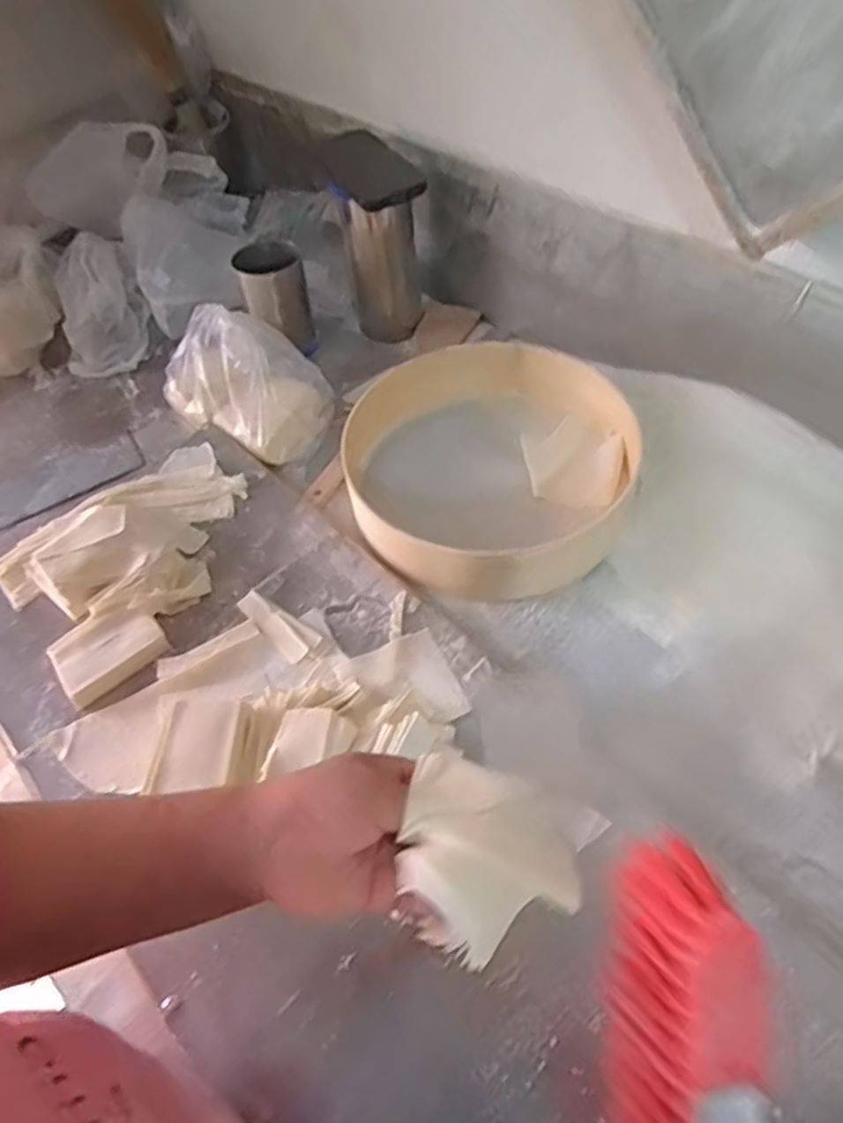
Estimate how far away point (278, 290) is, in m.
0.85
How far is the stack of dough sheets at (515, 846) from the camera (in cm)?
35.3
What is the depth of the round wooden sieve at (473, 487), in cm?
74.5
